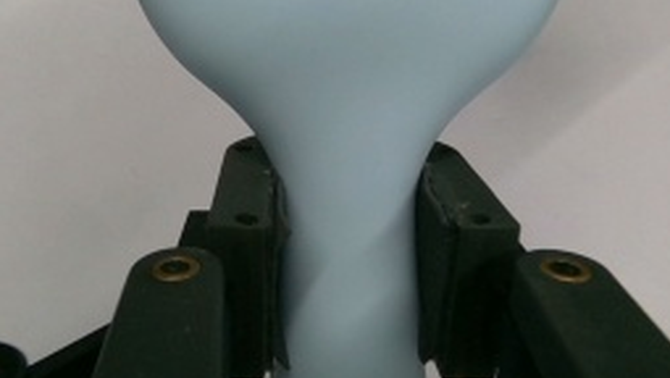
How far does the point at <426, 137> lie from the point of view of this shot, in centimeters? The depth is 9.7 cm.
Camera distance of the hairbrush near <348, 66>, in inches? It's about 3.4 in away.
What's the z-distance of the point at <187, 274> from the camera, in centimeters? It's roughly 7.1 cm from the lens.
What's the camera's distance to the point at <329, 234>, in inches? 3.7 in or so.
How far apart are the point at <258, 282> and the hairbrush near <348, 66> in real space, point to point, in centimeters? Just about 3.5 cm.
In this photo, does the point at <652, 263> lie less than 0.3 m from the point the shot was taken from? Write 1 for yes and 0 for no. 1
